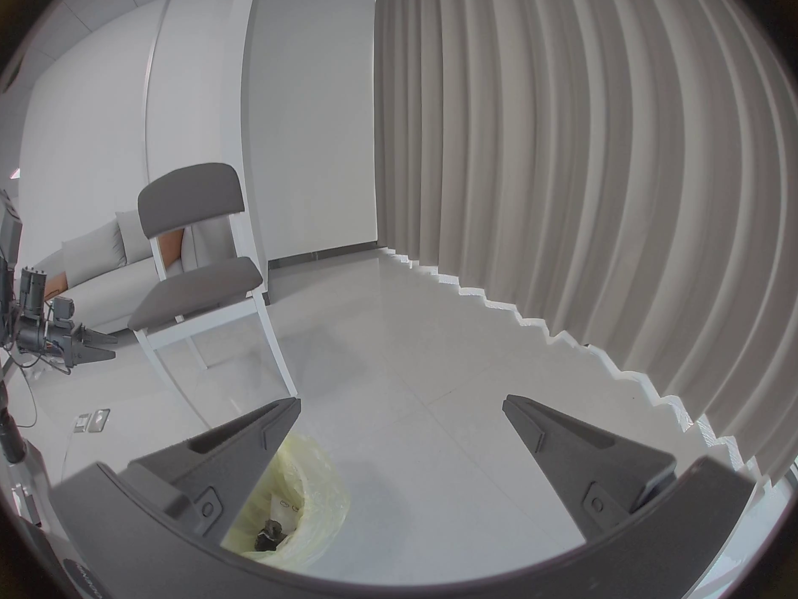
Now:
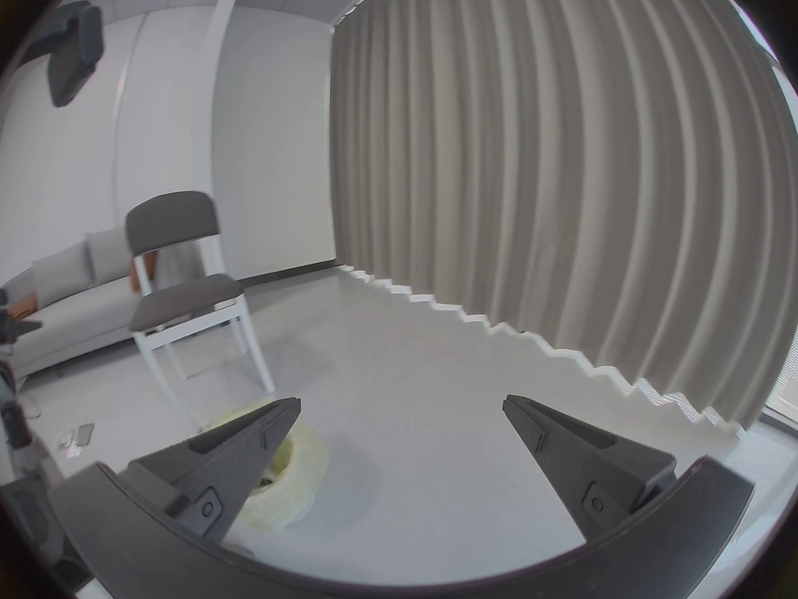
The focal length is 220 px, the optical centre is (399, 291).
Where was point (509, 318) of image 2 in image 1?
[573, 328]
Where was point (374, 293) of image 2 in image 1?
[418, 282]
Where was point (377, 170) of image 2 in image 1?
[427, 144]
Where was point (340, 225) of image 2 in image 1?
[383, 204]
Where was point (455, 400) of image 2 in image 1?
[507, 429]
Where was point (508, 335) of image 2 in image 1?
[569, 347]
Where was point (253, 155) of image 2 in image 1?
[290, 129]
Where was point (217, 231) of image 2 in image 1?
[242, 209]
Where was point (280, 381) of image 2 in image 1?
[303, 381]
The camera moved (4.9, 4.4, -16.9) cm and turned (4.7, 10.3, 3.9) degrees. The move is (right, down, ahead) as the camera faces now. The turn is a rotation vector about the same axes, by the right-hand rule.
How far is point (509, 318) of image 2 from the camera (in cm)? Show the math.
Same point in image 1: (573, 328)
Lens distortion: too large to triangulate
Estimated depth ≈ 115.1 cm
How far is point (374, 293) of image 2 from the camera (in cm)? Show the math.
Same point in image 1: (418, 282)
Lens distortion: small
With the camera's turn undone = (418, 282) rotated by (-4.7, -10.3, -3.9) degrees = (378, 300)
Shift in y = 300 - 293 = 7 px, too small to triangulate
Estimated depth ≈ 173.3 cm
